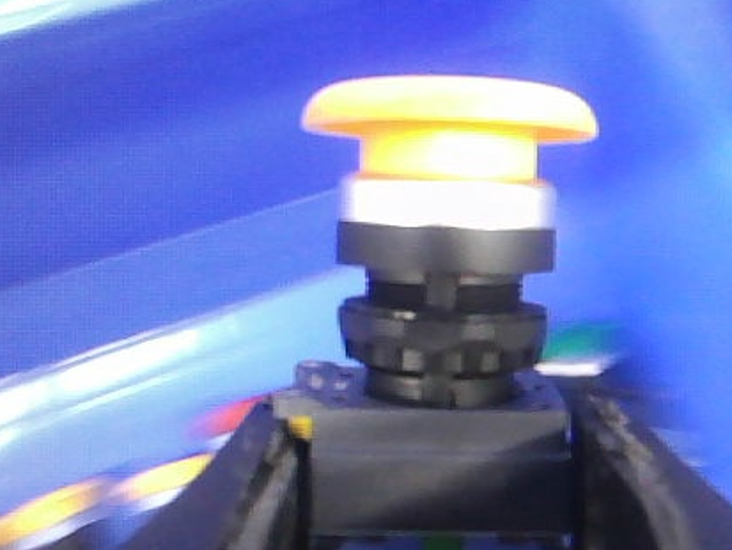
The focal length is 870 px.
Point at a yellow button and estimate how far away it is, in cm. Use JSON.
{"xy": [429, 125], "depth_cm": 9.6}
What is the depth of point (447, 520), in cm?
9.7
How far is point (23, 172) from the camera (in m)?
0.343
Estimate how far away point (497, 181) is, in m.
0.097
